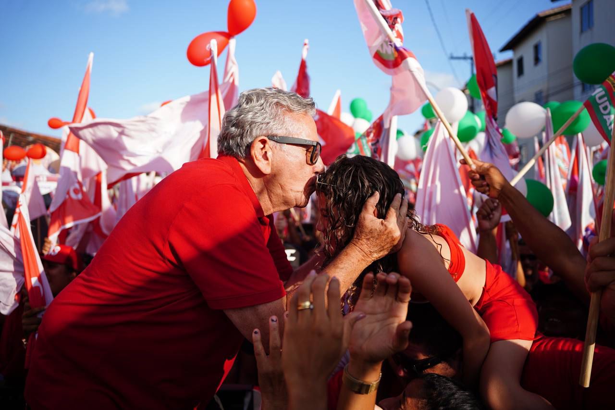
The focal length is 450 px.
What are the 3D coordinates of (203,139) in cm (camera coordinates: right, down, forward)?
(-112, -71, 484)

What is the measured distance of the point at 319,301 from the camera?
3.76 feet

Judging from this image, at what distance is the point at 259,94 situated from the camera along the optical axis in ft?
6.89

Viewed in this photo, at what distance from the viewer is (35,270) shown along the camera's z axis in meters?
3.51

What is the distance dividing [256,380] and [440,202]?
95.9 inches

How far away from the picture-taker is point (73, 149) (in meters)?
5.46

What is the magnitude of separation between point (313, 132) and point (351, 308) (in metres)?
0.90

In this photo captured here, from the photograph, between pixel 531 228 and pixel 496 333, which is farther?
pixel 531 228

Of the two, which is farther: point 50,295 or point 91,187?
point 91,187

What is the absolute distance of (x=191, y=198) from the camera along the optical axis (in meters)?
1.68

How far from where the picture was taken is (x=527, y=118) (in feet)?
23.4

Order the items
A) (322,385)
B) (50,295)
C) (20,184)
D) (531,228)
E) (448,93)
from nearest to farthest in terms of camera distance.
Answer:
1. (322,385)
2. (531,228)
3. (50,295)
4. (448,93)
5. (20,184)

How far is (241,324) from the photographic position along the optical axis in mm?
1586

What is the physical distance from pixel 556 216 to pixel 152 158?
4796mm

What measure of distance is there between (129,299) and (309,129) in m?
1.09

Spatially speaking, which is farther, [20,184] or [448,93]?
[20,184]

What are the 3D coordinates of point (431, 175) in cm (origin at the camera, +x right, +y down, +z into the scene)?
(122, -29, 442)

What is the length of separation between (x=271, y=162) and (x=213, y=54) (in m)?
2.85

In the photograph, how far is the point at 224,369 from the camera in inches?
79.7

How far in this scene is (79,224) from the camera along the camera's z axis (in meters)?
5.82

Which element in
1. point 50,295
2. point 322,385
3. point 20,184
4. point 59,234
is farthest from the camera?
point 20,184

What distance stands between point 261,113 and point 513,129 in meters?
6.64

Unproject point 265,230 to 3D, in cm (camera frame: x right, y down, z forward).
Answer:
(-21, 13, 225)
